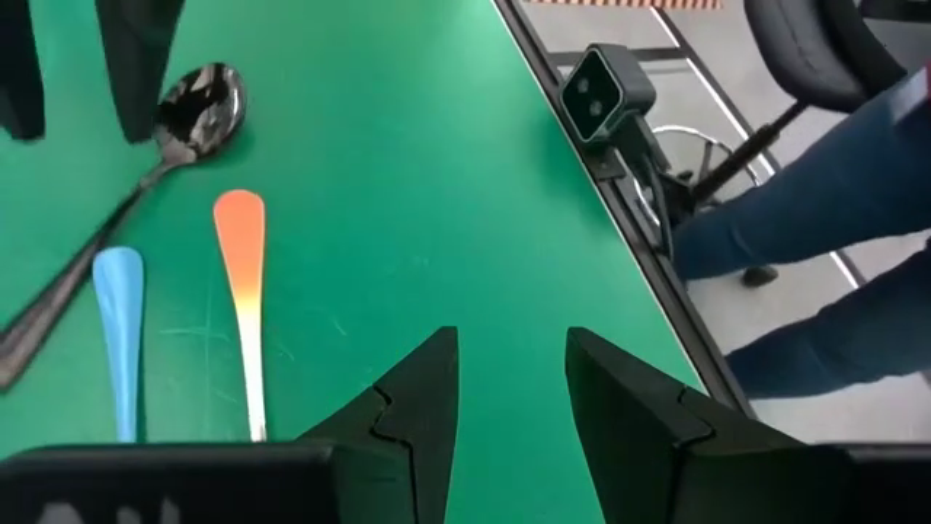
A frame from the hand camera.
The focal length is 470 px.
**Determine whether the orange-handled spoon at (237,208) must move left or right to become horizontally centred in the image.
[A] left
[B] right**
[B] right

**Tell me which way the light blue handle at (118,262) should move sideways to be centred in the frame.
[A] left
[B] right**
[B] right

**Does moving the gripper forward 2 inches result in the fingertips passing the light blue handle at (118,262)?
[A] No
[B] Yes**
[A] No

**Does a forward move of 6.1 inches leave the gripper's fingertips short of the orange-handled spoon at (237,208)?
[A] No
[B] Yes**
[A] No

